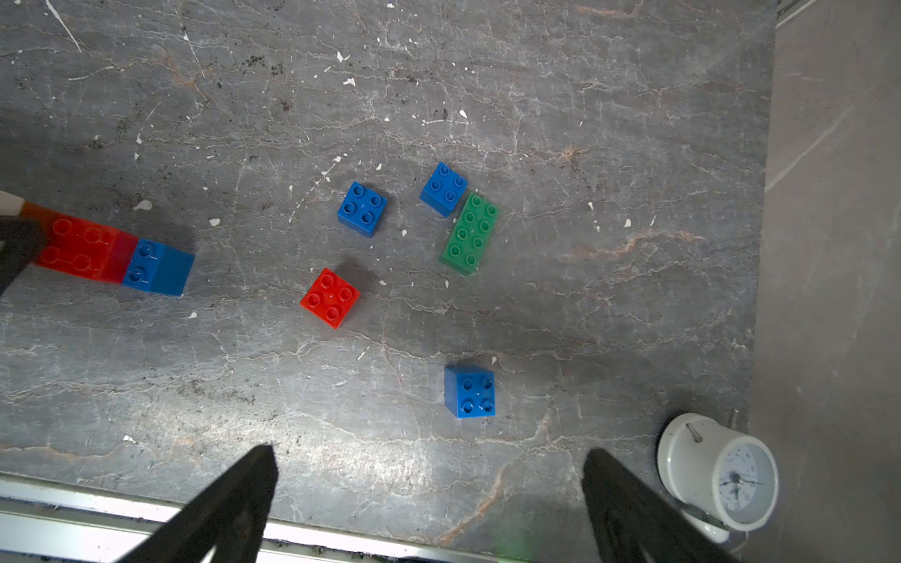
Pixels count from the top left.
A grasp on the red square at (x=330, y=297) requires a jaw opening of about 0.033 m.
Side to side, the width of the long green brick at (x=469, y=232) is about 0.032 m.
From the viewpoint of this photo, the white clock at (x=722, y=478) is 0.275 m away.
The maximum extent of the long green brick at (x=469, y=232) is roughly 0.067 m.
